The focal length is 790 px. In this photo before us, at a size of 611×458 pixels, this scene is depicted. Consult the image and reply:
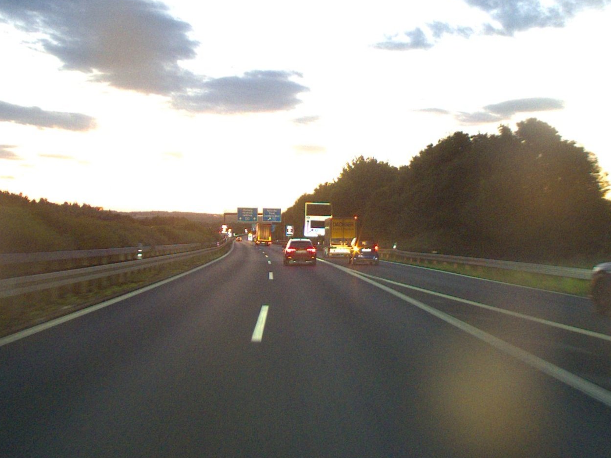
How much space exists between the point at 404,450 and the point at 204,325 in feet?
28.5

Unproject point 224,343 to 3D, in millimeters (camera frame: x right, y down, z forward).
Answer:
(-1174, 1590, 11404)

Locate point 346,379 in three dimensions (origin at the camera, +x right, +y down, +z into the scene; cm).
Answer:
(45, 158, 867)

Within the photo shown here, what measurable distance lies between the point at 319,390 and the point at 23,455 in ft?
10.9

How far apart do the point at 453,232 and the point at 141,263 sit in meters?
49.3

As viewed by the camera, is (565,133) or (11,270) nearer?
(11,270)

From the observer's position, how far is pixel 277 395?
7.71 metres

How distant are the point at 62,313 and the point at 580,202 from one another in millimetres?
60715

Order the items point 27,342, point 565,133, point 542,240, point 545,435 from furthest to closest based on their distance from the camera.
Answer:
point 565,133 > point 542,240 > point 27,342 > point 545,435

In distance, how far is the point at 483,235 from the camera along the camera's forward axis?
234ft

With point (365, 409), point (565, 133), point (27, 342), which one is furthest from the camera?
point (565, 133)

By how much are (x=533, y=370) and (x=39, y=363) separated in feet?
19.5

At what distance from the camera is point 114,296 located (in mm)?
20437

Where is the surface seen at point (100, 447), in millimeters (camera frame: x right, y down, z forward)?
(-1529, 1546, 5822)

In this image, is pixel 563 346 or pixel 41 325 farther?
pixel 41 325

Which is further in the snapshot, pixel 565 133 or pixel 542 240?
pixel 565 133

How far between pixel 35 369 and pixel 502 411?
5.37m

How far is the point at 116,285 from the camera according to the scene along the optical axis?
2512 cm

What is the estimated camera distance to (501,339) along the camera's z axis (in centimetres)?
1211

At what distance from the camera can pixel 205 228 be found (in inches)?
2607

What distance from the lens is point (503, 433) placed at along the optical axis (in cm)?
628

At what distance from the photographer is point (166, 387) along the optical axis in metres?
8.03

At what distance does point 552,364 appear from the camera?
32.0ft
